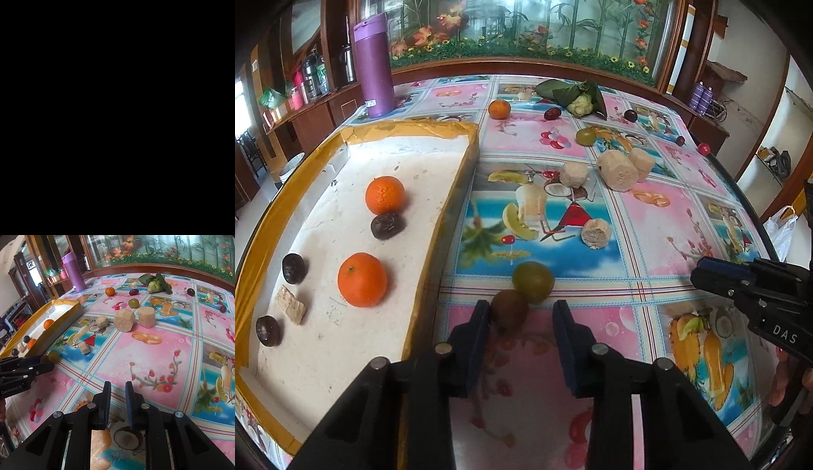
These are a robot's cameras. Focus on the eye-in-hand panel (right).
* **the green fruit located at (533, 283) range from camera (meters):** 0.124
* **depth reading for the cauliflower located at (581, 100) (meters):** 0.289
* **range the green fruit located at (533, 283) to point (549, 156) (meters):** 0.160
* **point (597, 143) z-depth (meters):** 0.261
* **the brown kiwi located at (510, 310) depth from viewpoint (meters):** 0.115
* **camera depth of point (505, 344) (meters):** 0.119
